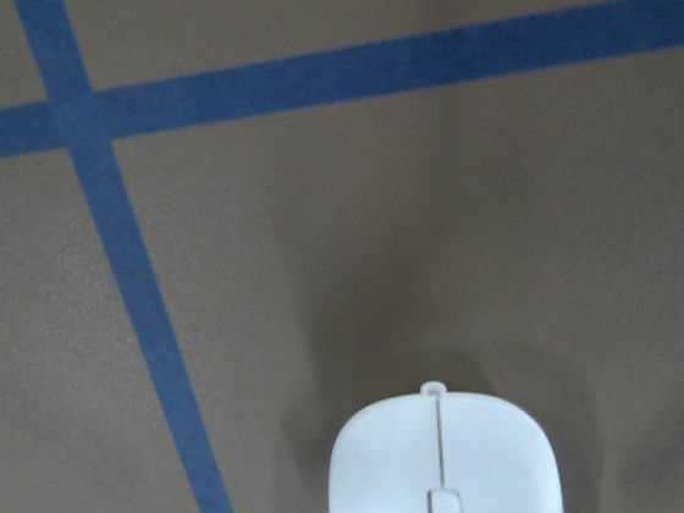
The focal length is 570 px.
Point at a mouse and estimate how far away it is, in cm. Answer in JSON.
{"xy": [445, 481], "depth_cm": 13.8}
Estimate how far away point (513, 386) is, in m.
0.15
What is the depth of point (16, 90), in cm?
12.3
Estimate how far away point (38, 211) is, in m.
0.14
